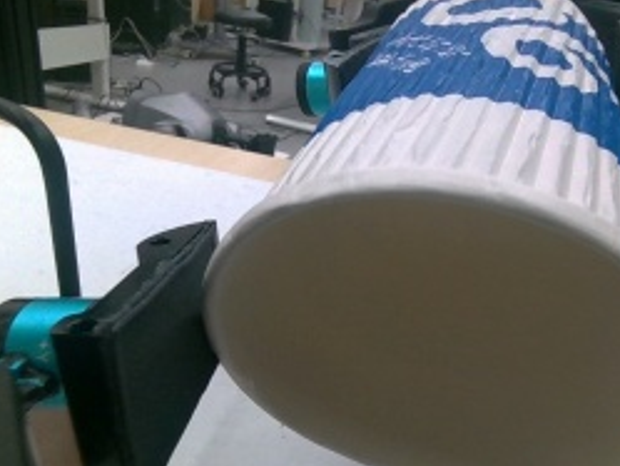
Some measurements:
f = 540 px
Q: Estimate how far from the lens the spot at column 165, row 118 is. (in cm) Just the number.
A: 185.4
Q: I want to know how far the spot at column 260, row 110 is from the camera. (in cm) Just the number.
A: 286.3
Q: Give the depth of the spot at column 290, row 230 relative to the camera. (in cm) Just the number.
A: 7.0
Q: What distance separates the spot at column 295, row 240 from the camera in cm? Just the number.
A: 7.1
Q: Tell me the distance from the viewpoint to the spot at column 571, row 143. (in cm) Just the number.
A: 6.8
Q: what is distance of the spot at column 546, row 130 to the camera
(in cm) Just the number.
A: 6.8
